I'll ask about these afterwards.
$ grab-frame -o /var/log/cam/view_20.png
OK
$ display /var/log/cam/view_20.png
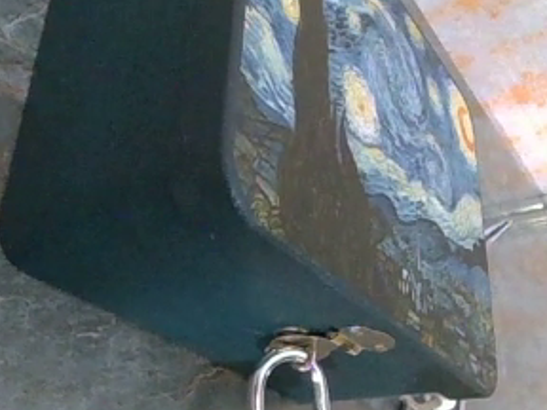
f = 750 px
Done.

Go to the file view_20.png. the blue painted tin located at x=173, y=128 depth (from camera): 6.3 inches
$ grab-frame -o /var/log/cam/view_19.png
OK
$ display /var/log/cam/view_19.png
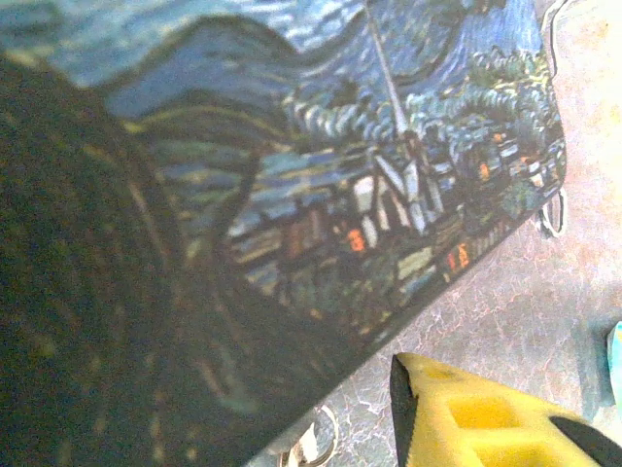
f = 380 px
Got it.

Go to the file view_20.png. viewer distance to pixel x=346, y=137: 8.0 inches
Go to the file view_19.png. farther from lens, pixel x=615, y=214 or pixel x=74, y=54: Pixel x=615, y=214
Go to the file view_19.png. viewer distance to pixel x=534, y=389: 9.6 inches
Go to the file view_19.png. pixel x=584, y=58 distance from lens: 17.0 inches
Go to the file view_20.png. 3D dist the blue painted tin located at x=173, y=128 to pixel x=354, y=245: 2.3 inches
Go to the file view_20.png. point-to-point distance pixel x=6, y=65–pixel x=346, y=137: 3.8 inches
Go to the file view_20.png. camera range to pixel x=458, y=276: 10.2 inches
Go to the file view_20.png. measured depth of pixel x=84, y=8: 8.2 inches
